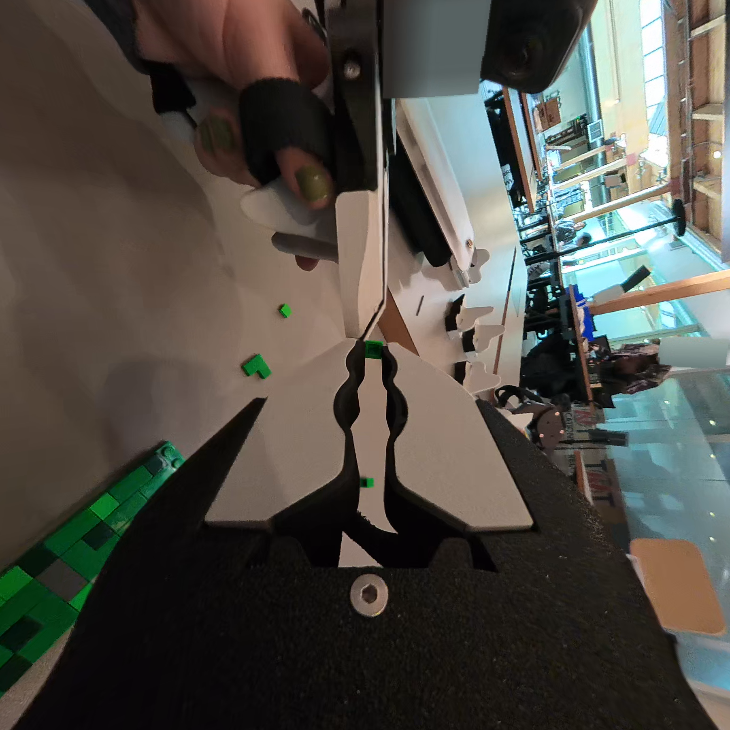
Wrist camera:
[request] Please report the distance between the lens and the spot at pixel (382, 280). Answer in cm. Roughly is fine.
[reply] 14cm.
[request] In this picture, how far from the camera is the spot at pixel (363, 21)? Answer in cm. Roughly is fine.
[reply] 11cm.
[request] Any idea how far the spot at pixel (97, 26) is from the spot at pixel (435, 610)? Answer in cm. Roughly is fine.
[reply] 29cm.
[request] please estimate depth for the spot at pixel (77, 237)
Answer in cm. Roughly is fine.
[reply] 16cm.
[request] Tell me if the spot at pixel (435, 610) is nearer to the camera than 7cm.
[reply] Yes.
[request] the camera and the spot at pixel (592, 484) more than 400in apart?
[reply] No.
